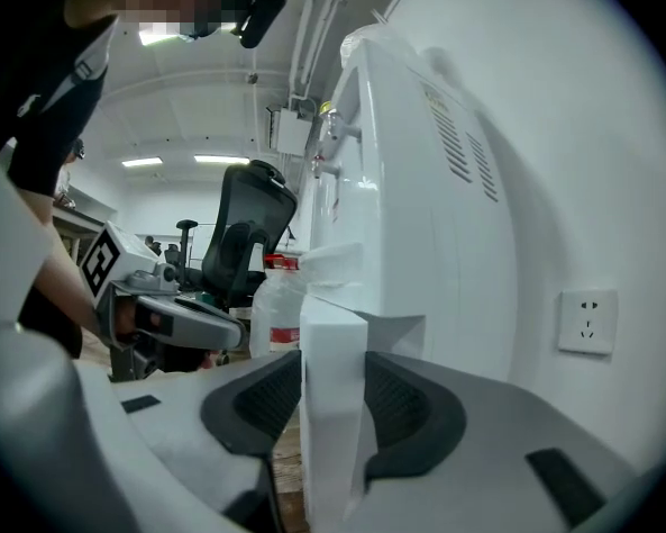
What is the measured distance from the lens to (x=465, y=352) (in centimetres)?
12.8

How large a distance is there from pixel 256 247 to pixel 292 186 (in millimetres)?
4033

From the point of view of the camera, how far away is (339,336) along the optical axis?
0.339ft

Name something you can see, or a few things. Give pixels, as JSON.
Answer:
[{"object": "wall socket", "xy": [589, 319]}]

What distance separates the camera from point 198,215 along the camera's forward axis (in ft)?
11.359

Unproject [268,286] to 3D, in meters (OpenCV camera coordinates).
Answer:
(-0.238, 0.073, 0.609)

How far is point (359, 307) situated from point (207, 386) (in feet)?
0.355

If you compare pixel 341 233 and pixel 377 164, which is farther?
pixel 341 233

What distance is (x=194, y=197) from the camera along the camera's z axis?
11.349ft

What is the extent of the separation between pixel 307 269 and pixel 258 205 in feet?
2.715

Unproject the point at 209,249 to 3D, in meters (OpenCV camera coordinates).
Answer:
(-0.603, -0.086, 0.725)

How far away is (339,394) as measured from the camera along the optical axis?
0.329ft

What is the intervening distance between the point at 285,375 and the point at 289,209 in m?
1.071

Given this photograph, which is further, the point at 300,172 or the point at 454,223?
the point at 300,172

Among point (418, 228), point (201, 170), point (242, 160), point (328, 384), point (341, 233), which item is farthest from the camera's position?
point (201, 170)

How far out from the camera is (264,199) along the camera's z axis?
87.4 centimetres

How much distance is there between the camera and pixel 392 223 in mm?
114

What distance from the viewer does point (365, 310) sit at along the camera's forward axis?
118mm
